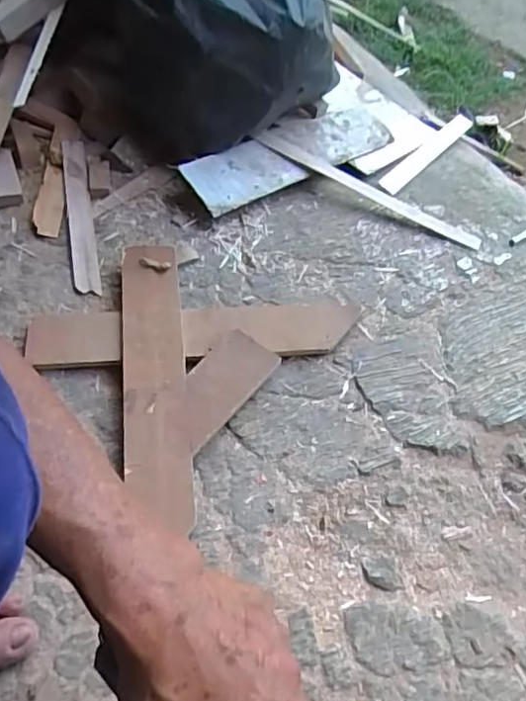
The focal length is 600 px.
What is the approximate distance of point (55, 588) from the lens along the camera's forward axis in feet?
1.62

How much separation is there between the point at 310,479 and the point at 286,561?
0.08 meters

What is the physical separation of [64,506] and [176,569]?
6.4cm

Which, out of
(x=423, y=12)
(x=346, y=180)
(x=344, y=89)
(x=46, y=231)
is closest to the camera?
(x=46, y=231)

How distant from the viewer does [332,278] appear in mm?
733

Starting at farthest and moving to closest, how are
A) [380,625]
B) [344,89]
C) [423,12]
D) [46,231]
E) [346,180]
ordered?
[423,12]
[344,89]
[346,180]
[46,231]
[380,625]

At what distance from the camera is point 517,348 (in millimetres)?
696

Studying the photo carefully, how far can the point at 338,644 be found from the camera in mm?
497

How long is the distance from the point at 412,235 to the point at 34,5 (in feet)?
1.82

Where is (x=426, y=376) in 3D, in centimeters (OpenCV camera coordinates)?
(17.8, 2.8, 66.2)

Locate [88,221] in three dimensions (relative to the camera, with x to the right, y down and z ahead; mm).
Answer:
(-216, -159, 741)

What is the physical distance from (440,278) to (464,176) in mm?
227

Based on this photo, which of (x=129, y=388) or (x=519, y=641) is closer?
(x=519, y=641)

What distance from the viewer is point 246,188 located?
762 millimetres

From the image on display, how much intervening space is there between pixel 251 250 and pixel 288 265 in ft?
0.16

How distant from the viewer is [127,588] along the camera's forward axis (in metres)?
0.29

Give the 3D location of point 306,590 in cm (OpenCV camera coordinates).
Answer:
(3.8, 20.8, 52.8)

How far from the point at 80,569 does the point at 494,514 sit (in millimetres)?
439

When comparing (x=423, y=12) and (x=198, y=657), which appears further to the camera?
(x=423, y=12)

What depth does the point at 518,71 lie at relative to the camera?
51.41 inches

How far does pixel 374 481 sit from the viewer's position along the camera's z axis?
59.2 centimetres

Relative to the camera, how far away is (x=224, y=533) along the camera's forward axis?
21.30 inches
